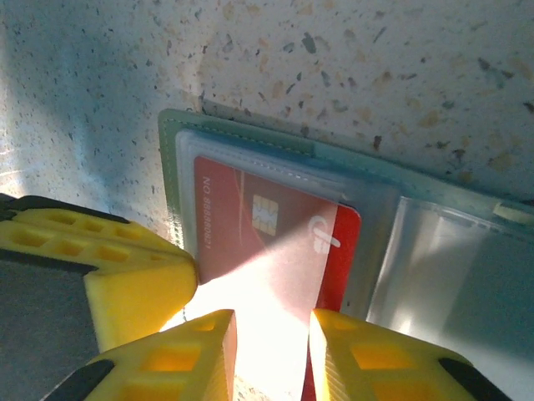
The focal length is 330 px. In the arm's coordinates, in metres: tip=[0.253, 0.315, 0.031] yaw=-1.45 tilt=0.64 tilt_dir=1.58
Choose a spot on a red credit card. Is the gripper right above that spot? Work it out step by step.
Red credit card: at (277, 244)
Where the gripper would land: (290, 308)
Error right in the picture: about -0.003 m
Error up in the picture: about 0.022 m
Picture right, in the arm's axes = (cos(yaw), sin(yaw)) = (cos(-1.45), sin(-1.45)) = (0.121, -0.993)
Picture up, in the arm's axes = (-sin(yaw), cos(yaw)) = (0.993, 0.121)
Move = error right * picture right + error up * picture up = -0.003 * (0.121, -0.993) + 0.022 * (0.993, 0.121) = (0.021, 0.006) m
Goal = tip + move = (0.253, 0.315) + (0.021, 0.006) = (0.274, 0.321) m
Length of the move = sqrt(0.021^2 + 0.006^2) = 0.022 m
Lined up (within 0.02 m)? 0.022 >= 0.02, so no
